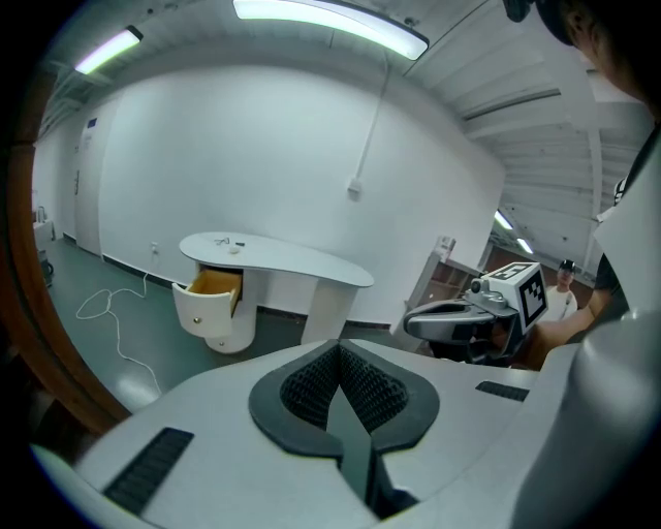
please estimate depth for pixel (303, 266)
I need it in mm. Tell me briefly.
In this image, the depth of pixel (303, 266) is roughly 880 mm.
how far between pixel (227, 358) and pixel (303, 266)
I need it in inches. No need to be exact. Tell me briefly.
The segment joining pixel (227, 358) and pixel (303, 266) has a length of 35 in.
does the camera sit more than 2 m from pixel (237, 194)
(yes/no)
no
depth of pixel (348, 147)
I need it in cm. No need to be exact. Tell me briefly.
Pixel (348, 147) lies at roughly 107 cm from the camera.
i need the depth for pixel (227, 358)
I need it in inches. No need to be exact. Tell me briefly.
From the viewpoint of this photo, pixel (227, 358) is 35 in away.
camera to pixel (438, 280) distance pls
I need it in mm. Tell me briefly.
From where the picture was taken, pixel (438, 280) is about 1493 mm away.
